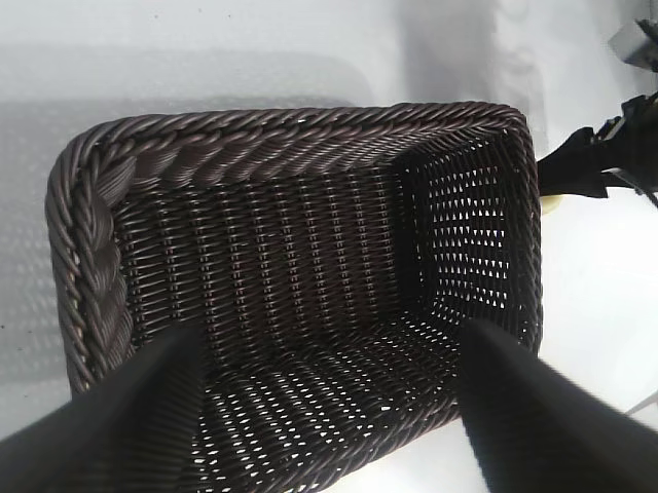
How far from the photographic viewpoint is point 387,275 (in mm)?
389

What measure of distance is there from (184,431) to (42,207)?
0.23 m

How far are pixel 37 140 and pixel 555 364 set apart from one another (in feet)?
1.61

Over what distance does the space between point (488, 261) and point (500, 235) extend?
20mm

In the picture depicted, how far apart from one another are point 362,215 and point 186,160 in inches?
6.05

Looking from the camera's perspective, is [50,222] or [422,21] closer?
[50,222]

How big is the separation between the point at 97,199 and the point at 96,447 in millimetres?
168

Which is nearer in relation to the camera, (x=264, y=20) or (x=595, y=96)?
(x=264, y=20)

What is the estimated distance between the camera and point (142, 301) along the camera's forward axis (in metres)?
0.30

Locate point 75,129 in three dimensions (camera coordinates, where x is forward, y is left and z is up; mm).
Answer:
(293, 143, 56)

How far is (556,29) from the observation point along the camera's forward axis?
50.9 centimetres

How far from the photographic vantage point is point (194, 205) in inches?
12.50

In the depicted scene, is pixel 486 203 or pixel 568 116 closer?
pixel 486 203

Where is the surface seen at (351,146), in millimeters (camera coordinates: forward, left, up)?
(302, -9, 49)

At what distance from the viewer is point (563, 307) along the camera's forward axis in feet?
1.76

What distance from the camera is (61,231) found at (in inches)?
7.79

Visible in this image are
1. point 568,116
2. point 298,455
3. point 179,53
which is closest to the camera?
point 298,455

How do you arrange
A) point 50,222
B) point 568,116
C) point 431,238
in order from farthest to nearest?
1. point 568,116
2. point 431,238
3. point 50,222

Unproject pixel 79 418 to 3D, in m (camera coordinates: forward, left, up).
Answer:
(0.073, 0.035, -0.025)

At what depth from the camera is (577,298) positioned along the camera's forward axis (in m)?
0.55

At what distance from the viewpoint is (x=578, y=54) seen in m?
0.53

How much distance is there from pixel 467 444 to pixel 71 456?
1.524 feet

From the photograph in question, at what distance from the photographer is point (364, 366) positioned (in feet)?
1.12
